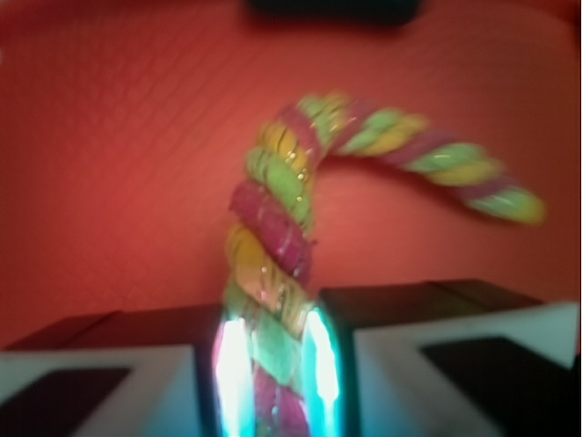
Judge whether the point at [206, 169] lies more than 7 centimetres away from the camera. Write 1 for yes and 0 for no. 1
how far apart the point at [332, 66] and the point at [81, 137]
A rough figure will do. roughly 11 centimetres
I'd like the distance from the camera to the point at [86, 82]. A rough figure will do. roughly 12 centimetres
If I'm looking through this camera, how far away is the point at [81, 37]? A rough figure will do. roughly 12 centimetres
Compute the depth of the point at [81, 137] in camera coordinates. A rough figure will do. roughly 12 centimetres
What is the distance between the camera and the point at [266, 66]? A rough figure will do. roughly 12 centimetres
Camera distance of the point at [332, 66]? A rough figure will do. roughly 12 centimetres
